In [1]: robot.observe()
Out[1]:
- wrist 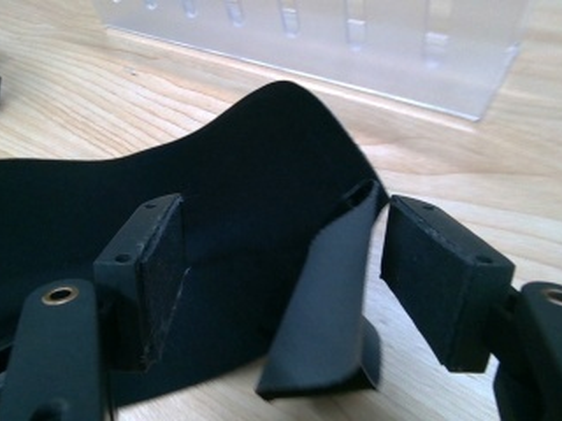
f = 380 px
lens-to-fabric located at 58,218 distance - 192 millimetres
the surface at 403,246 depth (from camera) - 95 millimetres
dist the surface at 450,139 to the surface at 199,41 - 181 millimetres
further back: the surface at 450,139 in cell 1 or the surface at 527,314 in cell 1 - The surface at 450,139 in cell 1
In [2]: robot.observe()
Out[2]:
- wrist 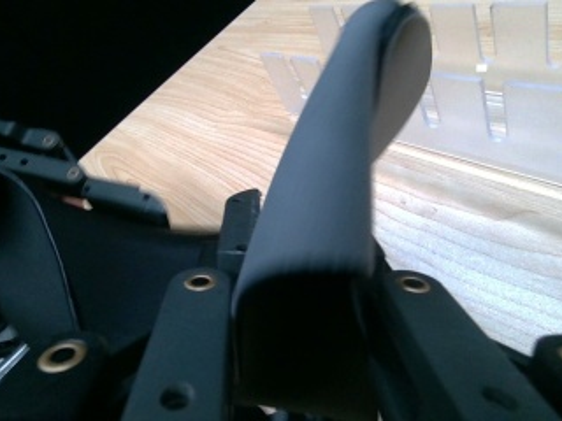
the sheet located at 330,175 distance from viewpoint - 79 millimetres
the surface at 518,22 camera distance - 232 millimetres
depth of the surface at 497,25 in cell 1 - 162 millimetres
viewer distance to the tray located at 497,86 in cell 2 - 199 millimetres
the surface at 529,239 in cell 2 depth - 209 millimetres
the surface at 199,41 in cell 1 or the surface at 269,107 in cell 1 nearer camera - The surface at 269,107 in cell 1
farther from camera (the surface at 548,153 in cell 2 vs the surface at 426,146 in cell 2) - The surface at 426,146 in cell 2
